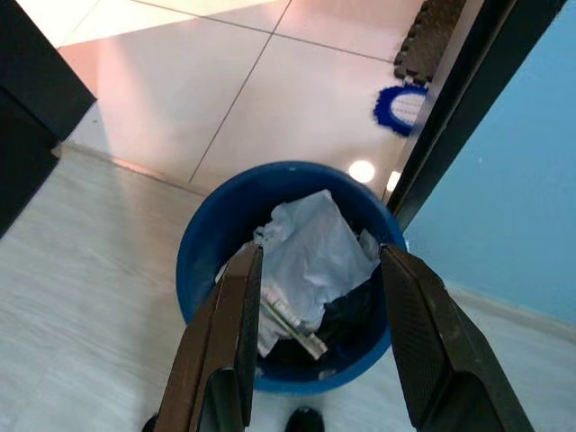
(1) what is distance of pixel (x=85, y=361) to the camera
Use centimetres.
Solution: Pixel (x=85, y=361) sits about 68.9 cm away.
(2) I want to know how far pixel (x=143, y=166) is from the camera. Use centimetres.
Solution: 85.2 cm.
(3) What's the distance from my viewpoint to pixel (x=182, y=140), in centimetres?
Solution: It's 87.2 cm away.
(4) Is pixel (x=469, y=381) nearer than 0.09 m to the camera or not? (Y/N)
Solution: Y
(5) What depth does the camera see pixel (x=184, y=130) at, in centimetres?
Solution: Around 88.1 cm.
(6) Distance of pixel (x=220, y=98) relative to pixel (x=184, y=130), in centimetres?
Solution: Approximately 12.4 cm.
